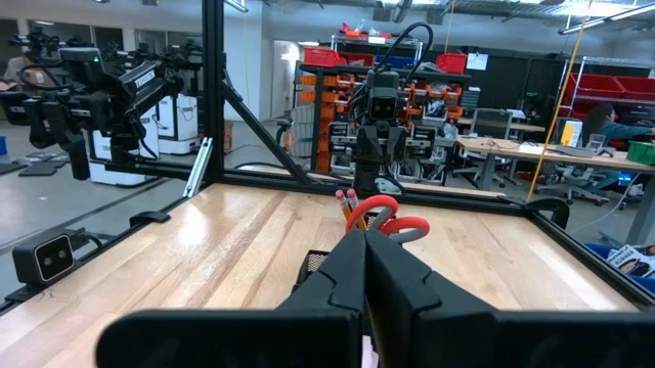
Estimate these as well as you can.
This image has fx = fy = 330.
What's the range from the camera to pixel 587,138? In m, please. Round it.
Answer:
About 2.57 m.
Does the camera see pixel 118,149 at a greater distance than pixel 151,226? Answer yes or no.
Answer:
Yes.
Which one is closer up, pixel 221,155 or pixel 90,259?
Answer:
Pixel 90,259.
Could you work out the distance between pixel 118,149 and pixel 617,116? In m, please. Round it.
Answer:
About 4.81 m.
